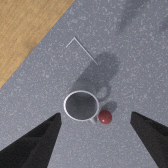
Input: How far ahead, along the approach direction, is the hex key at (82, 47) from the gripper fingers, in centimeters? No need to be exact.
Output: Roughly 13 centimeters.
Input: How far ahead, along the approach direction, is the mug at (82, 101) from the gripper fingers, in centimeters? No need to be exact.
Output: Roughly 13 centimeters.
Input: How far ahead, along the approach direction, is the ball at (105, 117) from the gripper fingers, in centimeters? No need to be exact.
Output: Roughly 11 centimeters.
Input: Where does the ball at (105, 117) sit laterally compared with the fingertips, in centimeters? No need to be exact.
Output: Right by 4 centimeters.
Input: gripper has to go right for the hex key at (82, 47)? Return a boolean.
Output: False
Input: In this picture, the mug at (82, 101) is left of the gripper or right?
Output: Left.
